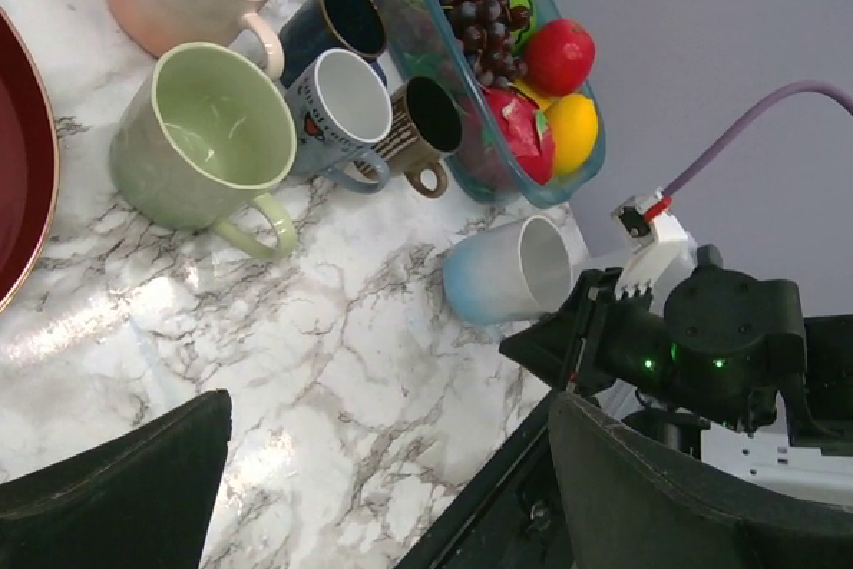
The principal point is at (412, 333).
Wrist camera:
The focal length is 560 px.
how far is the cream mug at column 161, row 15 from the camera along each axis (x right, y down, z forward)? give three numbers in cm.
Answer:
(-16.0, -20.3, 35.4)
